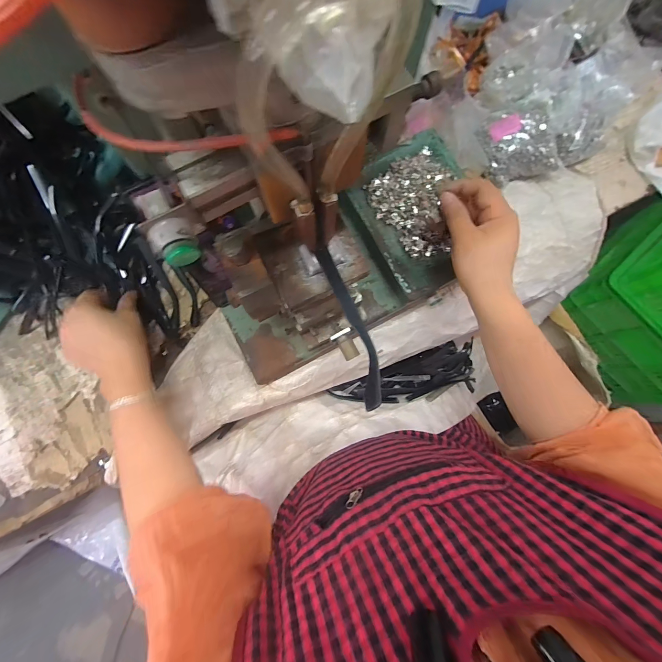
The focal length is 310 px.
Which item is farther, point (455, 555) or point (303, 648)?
point (455, 555)

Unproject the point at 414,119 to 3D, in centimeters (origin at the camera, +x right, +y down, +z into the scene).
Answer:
(13.5, -34.3, 50.0)

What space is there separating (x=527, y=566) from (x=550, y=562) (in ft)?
0.057

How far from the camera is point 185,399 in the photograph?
1.406 feet

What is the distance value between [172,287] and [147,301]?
0.041 m

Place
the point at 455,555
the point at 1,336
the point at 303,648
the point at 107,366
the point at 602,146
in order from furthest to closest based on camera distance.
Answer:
the point at 602,146
the point at 1,336
the point at 107,366
the point at 455,555
the point at 303,648

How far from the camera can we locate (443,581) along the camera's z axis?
0.213 metres

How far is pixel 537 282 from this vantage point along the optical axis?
53.6 centimetres

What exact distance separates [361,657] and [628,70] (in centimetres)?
102.7

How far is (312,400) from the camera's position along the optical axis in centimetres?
52.1

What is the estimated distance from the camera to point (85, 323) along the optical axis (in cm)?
35.5

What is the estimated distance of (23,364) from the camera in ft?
1.491

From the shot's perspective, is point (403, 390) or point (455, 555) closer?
point (455, 555)

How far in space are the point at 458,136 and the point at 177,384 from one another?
1.905 feet

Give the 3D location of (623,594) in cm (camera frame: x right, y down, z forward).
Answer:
(17.0, 15.4, 18.6)

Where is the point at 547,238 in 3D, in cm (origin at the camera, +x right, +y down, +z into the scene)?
(35.6, -15.4, 51.7)

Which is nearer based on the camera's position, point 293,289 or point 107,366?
point 293,289

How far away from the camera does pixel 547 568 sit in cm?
20.7

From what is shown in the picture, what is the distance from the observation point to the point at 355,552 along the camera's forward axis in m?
0.253

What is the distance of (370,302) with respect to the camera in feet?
1.392

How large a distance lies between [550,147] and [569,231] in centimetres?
14.4

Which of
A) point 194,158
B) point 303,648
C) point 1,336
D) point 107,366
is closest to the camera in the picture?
point 194,158

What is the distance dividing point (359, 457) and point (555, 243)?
19.03 inches
